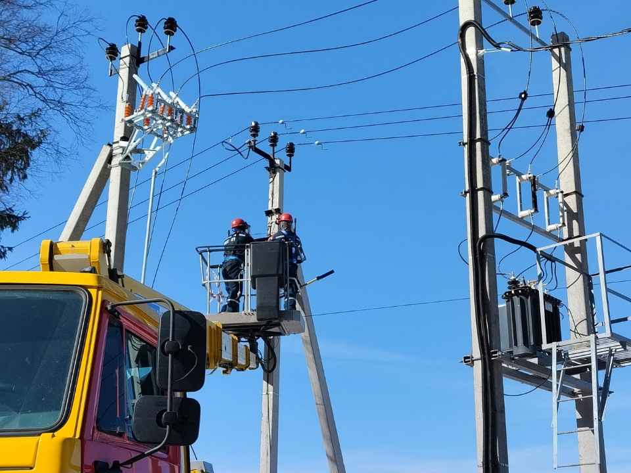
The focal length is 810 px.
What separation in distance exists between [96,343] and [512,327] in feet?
24.8

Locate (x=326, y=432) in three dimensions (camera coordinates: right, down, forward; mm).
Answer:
(185, 3346, 13781)

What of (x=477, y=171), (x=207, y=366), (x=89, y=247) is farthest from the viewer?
(x=477, y=171)

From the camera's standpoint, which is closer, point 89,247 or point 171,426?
point 171,426

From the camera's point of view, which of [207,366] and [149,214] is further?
[149,214]

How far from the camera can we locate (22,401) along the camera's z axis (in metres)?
3.89

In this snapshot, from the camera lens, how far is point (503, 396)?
9.10m

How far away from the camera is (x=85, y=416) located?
391 centimetres

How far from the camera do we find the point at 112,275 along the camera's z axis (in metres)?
5.39

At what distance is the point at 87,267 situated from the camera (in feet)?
17.1

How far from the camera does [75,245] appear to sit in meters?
5.45

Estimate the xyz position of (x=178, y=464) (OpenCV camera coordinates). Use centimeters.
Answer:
(-88, 147, 520)

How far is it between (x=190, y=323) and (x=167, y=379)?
311 millimetres

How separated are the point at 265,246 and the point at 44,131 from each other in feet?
12.8

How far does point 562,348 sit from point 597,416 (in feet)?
3.41

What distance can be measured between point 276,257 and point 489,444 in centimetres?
468

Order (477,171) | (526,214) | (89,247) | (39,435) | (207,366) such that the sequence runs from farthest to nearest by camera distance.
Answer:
(526,214), (477,171), (207,366), (89,247), (39,435)

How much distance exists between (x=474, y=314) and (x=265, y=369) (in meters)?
4.86

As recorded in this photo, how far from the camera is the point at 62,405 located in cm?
390

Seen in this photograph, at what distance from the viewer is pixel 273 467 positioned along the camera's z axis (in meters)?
12.7

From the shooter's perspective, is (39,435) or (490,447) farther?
(490,447)

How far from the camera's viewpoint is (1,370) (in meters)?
4.02

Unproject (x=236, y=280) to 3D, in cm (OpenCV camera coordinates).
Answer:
(-121, 67, 1233)
